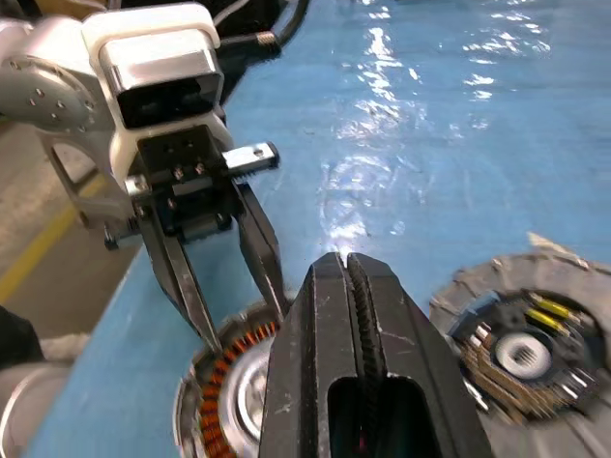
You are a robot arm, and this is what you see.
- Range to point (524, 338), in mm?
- roughly 145 millimetres
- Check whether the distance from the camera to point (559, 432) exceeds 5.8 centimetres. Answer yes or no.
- yes
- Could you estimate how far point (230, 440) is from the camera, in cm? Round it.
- roughly 15 centimetres
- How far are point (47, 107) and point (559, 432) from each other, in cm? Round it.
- roughly 28 centimetres
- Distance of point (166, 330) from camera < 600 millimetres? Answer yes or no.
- yes
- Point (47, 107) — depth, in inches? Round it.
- roughly 9 inches
